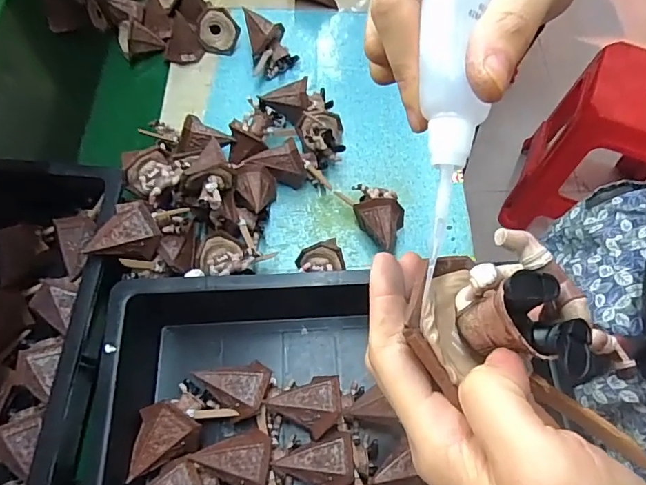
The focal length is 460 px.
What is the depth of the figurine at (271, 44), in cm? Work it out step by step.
Endpoints: (254, 11), (266, 79)
Actual size ≈ 10.7 cm
Apparent size = √((266 − 254)² + (79 − 11)²) = 69 px
Distance from the camera = focal length × actual size / apparent size = 460 × 10.7 / 69 = 71.3 cm
